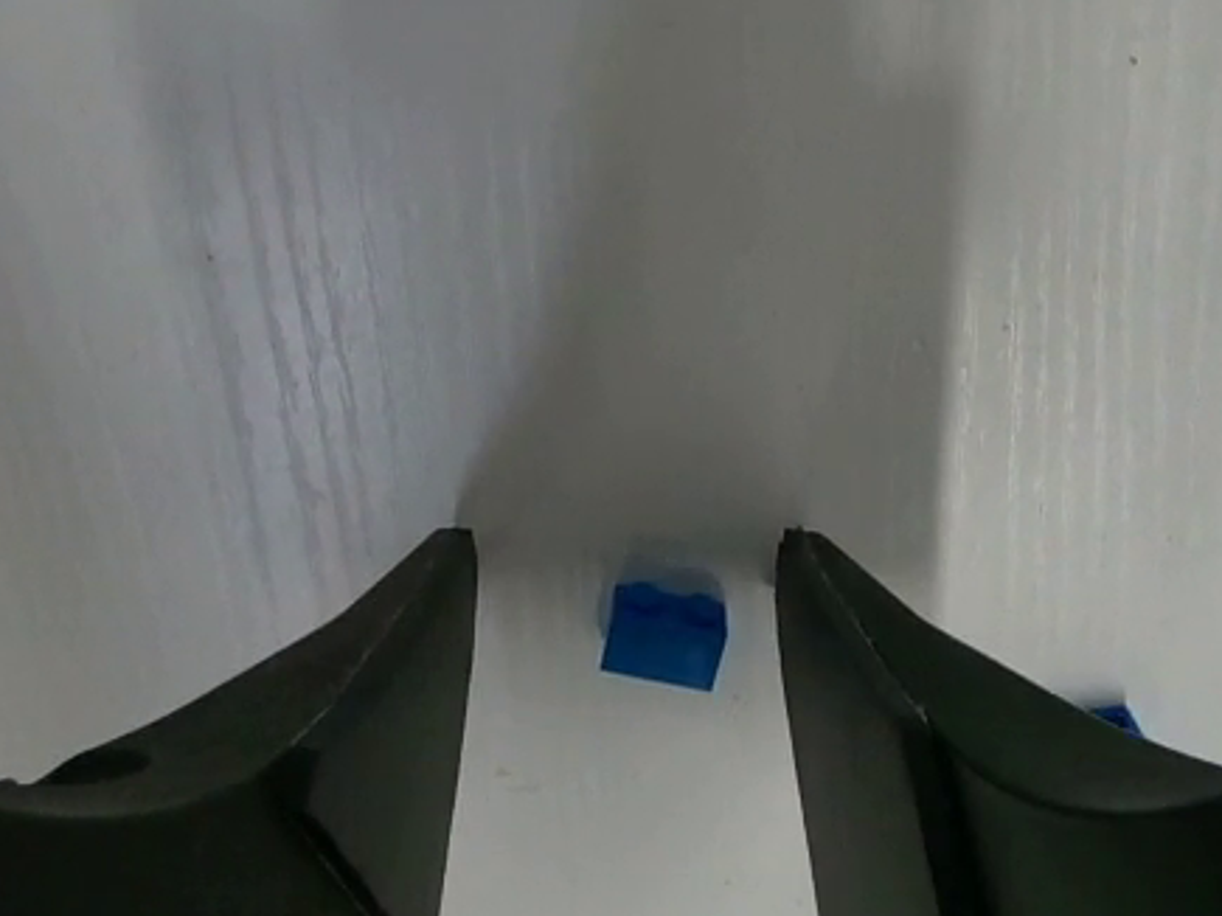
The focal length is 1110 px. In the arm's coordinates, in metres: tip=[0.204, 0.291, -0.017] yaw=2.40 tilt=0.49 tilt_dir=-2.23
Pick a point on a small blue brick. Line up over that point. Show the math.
Small blue brick: pixel (664, 633)
Going straight down, the gripper lands at: (624, 547)
Error right in the image ≈ 0.005 m
Error up in the image ≈ -0.010 m
Image right, in the arm's axes = (cos(yaw), sin(yaw)) = (cos(2.40), sin(2.40)) = (-0.737, 0.675)
Image up, in the arm's axes = (-sin(yaw), cos(yaw)) = (-0.675, -0.737)
Move = error right × image right + error up × image up = 0.005 × (-0.737, 0.675) + (-0.010) × (-0.675, -0.737) = (0.003, 0.011) m
New position = tip + move = (0.204, 0.291) + (0.003, 0.011) = (0.207, 0.302) m
Length of the move = √(0.003² + 0.011²) = 0.011 m
Lined up to begin with (within 0.02 m)? 0.011 < 0.02, so yes
